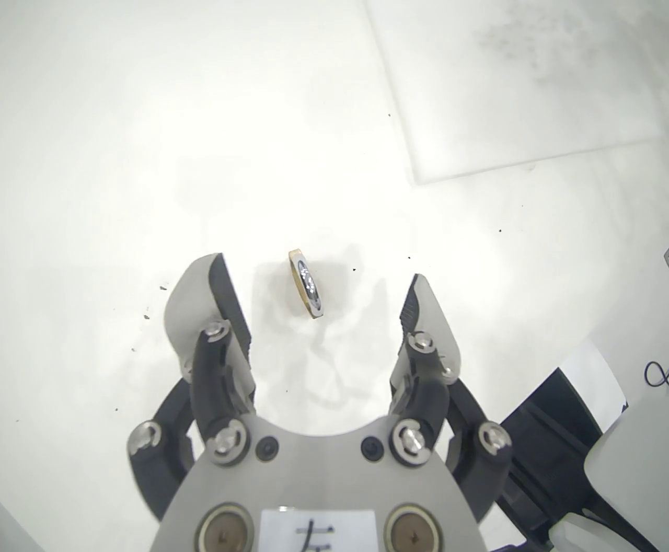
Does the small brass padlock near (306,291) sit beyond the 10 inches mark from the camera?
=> No.
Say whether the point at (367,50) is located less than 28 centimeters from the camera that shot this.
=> Yes.
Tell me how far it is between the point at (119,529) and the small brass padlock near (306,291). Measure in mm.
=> 246
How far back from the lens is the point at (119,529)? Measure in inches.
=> 6.9
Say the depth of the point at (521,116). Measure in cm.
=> 20.3
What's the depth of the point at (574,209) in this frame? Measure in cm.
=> 20.9
